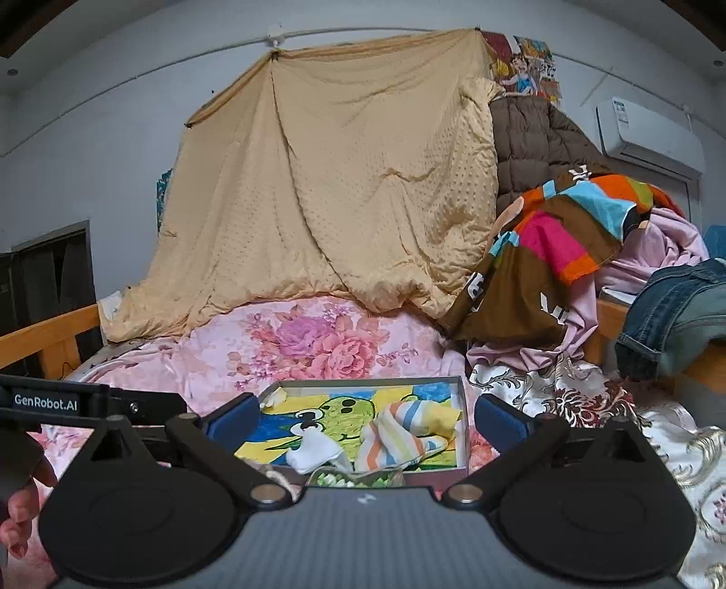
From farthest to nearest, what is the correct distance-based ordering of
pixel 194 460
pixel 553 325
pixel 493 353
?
pixel 493 353
pixel 553 325
pixel 194 460

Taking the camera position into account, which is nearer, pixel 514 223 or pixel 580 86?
pixel 514 223

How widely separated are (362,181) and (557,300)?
751 millimetres

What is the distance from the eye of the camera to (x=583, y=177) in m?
0.60

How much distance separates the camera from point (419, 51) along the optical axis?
1062 millimetres

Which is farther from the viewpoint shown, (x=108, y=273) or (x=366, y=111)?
(x=108, y=273)

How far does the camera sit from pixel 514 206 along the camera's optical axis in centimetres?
69.1

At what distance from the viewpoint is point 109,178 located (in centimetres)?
116.9

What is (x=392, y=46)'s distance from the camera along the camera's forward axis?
106.5 centimetres

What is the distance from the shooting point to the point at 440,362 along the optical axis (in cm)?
69.6

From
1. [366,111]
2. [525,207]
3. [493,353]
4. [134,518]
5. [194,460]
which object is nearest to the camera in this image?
[134,518]

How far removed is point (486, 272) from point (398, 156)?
22.88 inches

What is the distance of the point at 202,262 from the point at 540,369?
3.196ft

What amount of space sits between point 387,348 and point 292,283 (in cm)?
29.9

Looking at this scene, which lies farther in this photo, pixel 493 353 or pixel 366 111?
pixel 366 111

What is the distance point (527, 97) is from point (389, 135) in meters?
0.49

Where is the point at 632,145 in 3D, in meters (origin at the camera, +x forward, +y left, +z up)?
(1.009, -1.187, 0.761)

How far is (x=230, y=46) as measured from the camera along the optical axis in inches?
41.57

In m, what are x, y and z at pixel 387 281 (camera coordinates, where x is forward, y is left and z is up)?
(0.753, -0.044, 0.075)

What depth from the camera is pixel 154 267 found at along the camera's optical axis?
39.97 inches

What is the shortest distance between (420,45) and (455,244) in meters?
0.99

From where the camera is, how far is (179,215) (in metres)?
1.08

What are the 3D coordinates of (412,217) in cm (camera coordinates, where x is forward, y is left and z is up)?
(98.5, -13.7, 29.5)
